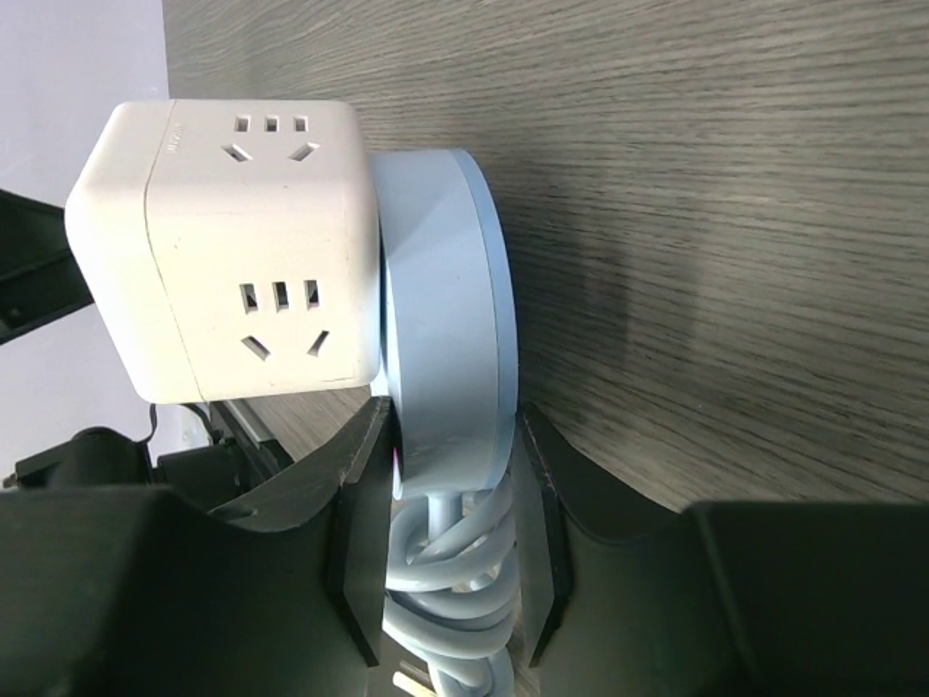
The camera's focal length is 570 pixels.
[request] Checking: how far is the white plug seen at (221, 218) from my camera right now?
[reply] 10.7 cm
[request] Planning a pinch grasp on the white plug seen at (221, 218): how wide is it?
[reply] 5.7 cm
